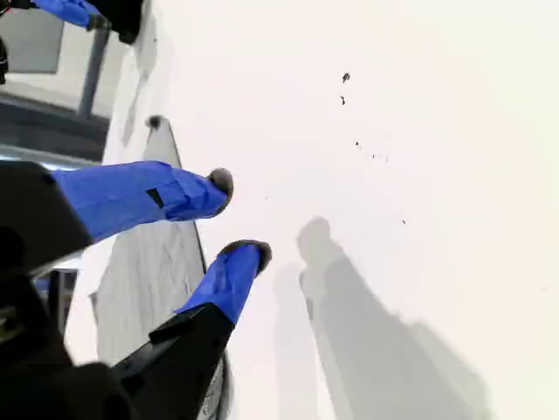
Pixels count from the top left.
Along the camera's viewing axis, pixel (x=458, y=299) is 0.11 meters out.
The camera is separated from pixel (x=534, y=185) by 0.10 meters.
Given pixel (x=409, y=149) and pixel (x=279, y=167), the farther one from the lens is pixel (x=279, y=167).
